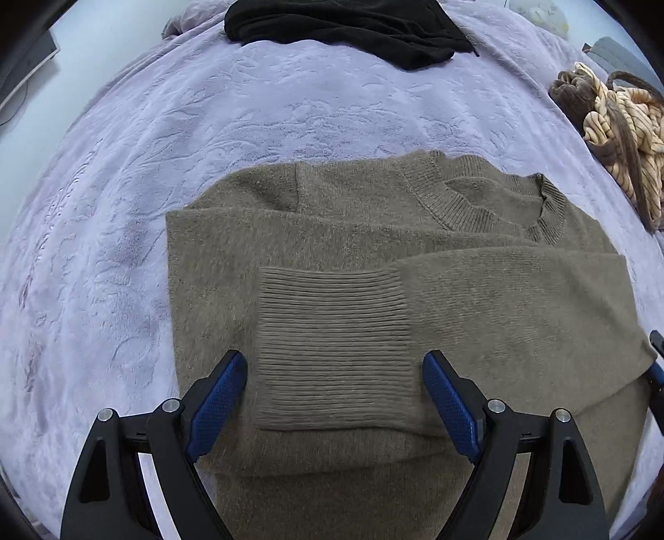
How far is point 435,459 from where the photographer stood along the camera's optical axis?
0.106m

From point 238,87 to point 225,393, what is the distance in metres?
0.283

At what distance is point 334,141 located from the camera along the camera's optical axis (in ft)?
0.576

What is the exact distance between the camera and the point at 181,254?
13.0 centimetres

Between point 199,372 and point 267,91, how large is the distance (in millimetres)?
256

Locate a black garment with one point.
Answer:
(344, 25)

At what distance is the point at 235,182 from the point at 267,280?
0.073 meters

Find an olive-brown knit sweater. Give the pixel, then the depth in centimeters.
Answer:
[353, 232], 14.2 centimeters

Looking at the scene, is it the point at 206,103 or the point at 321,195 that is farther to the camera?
the point at 206,103

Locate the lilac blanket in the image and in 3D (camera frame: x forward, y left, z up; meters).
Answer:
(165, 137), at (0.161, 0.146, 0.125)

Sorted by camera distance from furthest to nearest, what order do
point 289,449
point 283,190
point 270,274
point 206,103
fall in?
point 206,103 > point 283,190 > point 270,274 > point 289,449

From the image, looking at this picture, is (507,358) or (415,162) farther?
(415,162)

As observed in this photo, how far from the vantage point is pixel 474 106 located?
0.216 metres

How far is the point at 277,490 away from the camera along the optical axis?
97 mm

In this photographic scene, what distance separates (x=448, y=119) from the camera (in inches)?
7.80

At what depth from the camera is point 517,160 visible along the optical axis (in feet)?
0.608

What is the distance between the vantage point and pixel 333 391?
109 millimetres

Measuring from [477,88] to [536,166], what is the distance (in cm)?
16.0

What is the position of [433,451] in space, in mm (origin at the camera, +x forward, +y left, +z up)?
(105, -53, -89)

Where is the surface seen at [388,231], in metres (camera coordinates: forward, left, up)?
(0.144, -0.032, 0.029)
